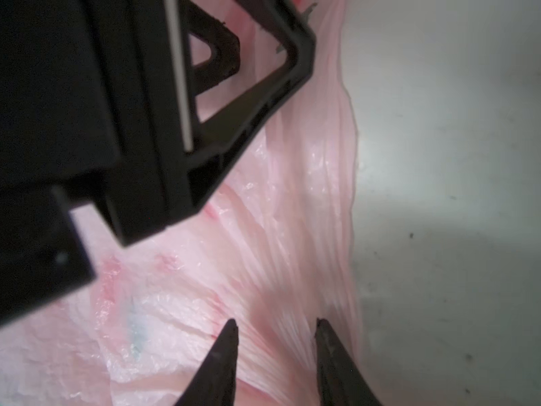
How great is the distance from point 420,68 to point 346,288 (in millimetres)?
89

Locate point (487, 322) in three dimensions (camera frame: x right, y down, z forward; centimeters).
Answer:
(7.5, 3.8, 7.7)

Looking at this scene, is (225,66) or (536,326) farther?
(225,66)

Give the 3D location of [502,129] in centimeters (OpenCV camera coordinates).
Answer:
(8.2, -2.4, 7.8)

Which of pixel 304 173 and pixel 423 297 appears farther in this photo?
pixel 304 173

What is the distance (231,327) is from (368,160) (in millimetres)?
84

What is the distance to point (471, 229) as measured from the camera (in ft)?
0.264

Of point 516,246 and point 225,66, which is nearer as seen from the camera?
point 516,246

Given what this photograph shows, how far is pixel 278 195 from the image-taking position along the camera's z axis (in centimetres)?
11.3

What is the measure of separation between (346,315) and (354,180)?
0.054m

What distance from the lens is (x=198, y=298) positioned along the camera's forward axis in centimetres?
13.0

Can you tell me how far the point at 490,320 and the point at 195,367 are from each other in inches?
5.37

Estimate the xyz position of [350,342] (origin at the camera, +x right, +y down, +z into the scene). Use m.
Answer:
(0.034, 0.056, 0.097)

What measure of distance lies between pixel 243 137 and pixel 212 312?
97mm

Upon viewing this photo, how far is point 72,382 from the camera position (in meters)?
0.159

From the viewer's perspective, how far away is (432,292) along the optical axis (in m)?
0.084

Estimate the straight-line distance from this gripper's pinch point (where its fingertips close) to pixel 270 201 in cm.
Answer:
5.4

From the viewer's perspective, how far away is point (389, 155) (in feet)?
0.304

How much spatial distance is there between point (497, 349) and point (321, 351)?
6.0cm

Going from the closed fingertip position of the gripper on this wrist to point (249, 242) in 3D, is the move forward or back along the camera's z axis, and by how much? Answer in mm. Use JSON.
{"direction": "forward", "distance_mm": 24}

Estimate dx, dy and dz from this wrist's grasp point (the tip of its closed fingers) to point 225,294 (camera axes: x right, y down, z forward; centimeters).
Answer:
(-2.7, -0.3, 2.9)

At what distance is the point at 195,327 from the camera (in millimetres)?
130

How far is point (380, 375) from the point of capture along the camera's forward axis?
0.300 feet

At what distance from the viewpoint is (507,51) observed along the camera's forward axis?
79 mm

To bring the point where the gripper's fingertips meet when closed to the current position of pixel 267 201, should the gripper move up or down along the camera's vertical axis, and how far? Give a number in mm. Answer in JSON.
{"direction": "up", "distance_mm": 50}
